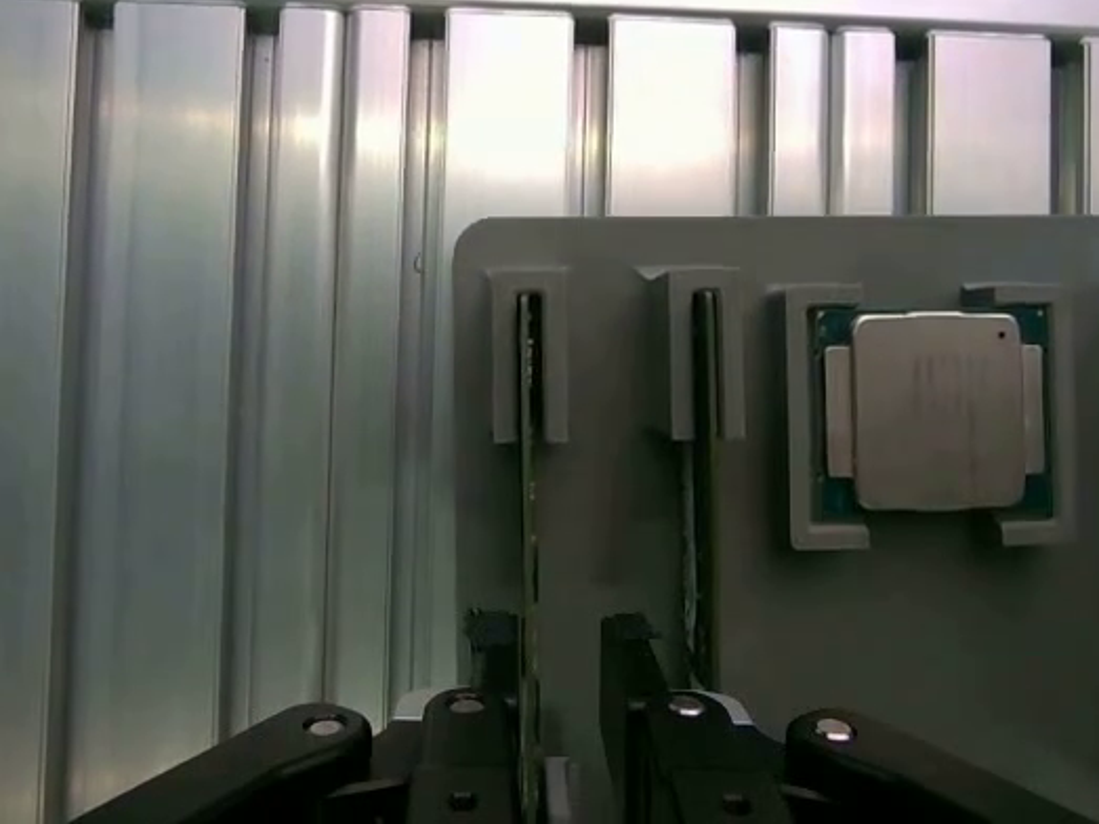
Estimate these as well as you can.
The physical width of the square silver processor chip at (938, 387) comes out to 3.8 cm.
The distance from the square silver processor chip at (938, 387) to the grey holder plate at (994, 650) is 6.6 cm.
